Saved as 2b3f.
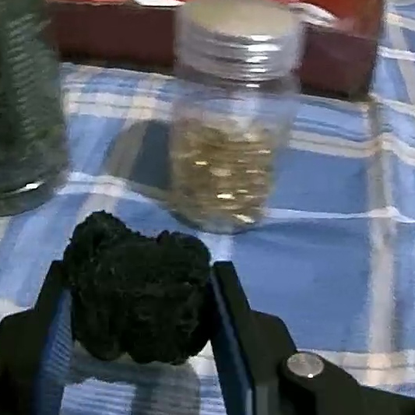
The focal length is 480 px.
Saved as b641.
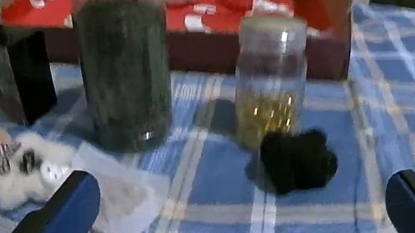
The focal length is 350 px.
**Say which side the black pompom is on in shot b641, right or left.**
right

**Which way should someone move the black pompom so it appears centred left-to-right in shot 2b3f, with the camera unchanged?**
right

